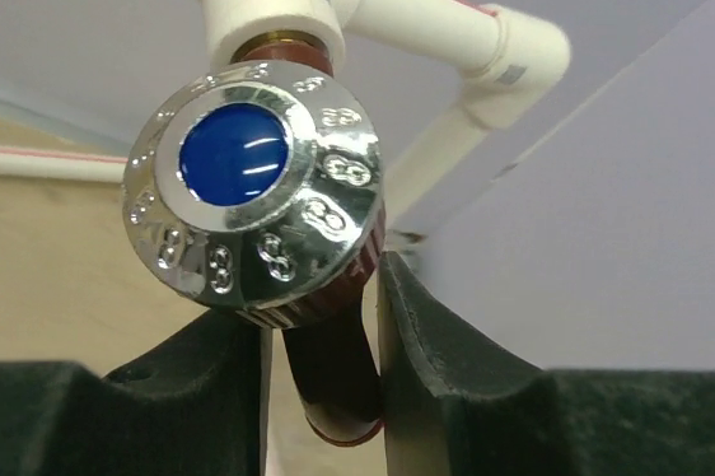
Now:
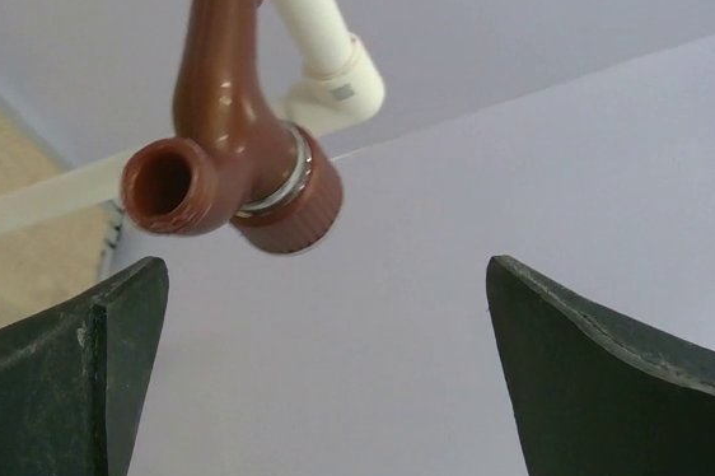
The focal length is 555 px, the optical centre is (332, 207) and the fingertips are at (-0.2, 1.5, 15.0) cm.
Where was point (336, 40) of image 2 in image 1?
[470, 36]
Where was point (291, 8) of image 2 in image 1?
[398, 44]
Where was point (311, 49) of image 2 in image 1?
[453, 57]
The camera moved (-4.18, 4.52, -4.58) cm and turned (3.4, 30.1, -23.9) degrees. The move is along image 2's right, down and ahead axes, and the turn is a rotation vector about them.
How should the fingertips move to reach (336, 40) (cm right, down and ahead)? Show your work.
In image 1: (470, 36)
Lens distortion: small
Corrected for the turn = (470, 36) rotated by (-3.4, -30.1, 23.9) degrees = (230, 82)
Parallax in x = 230 - 336 = -106 px
Pixels from centre = 230 - 332 = -102 px
Depth = (focal length * move right - pixels from centre * move ahead) / parallax = (555 * (-4.18) - (-102) * (-4.58)) / (-106) = (-2319.9 - 467.16) / (-106) = -2787.06 / (-106) = 26.3 cm
Right of the camera = (x - centre x) * depth / focal length = (336 - 332) * 26.3 / 555 = 0.2 cm
Down from the camera = (y - centre y) * depth / focal length = (40 - 207) * 26.3 / 555 = -7.9 cm
Offset = (right, down, depth) - fingertips = (0.2, -7.9, 26.3) - (-0.2, 1.5, 15.0) = (0.4, -9.4, 11.3) cm
Would closing now pinch that exact spot? no
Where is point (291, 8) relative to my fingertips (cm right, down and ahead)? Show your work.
In image 1: (398, 44)
Lens distortion: small
Corrected for the turn = (398, 44) rotated by (-3.4, -30.1, 23.9) degrees = (162, 52)
Parallax in x = 162 - 291 = -129 px
Pixels from centre = 162 - 332 = -170 px
Depth = (focal length * move right - pixels from centre * move ahead) / parallax = (555 * (-4.18) - (-170) * (-4.58)) / (-129) = (-2319.9 - 778.6) / (-129) = -3098.5 / (-129) = 24.0 cm
Right of the camera = (x - centre x) * depth / focal length = (291 - 332) * 24.0 / 555 = -1.8 cm
Down from the camera = (y - centre y) * depth / focal length = (8 - 207) * 24.0 / 555 = -8.6 cm
Offset = (right, down, depth) - fingertips = (-1.8, -8.6, 24.0) - (-0.2, 1.5, 15.0) = (-1.6, -10.1, 9.0) cm
Would closing now pinch that exact spot? no
